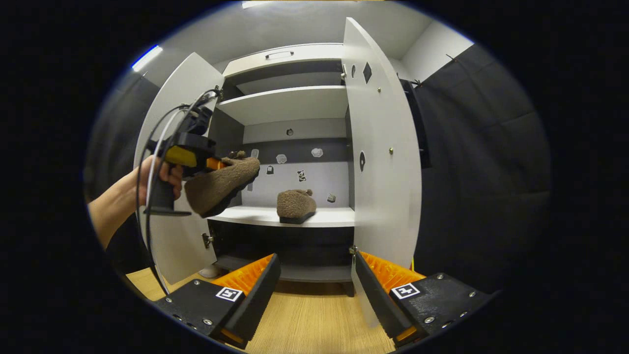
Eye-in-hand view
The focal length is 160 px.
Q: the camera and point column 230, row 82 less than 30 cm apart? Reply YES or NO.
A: NO
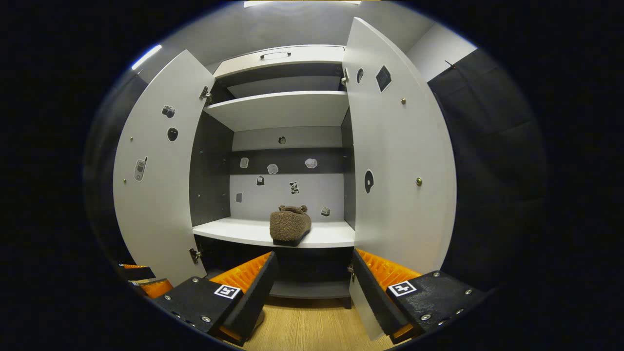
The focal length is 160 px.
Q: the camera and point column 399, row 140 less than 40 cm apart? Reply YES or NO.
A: YES
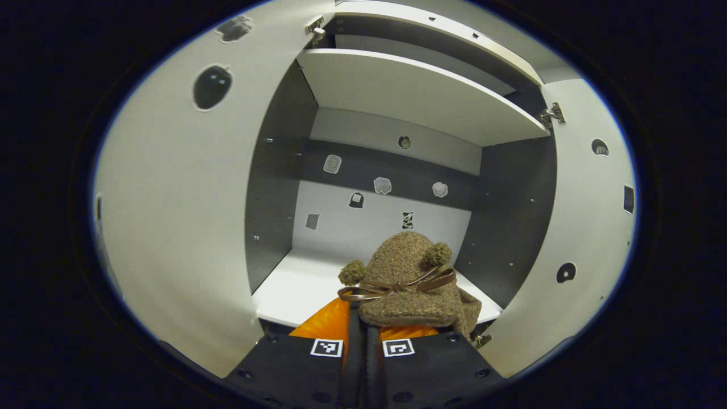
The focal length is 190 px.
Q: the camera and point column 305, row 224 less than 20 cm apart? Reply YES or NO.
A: NO
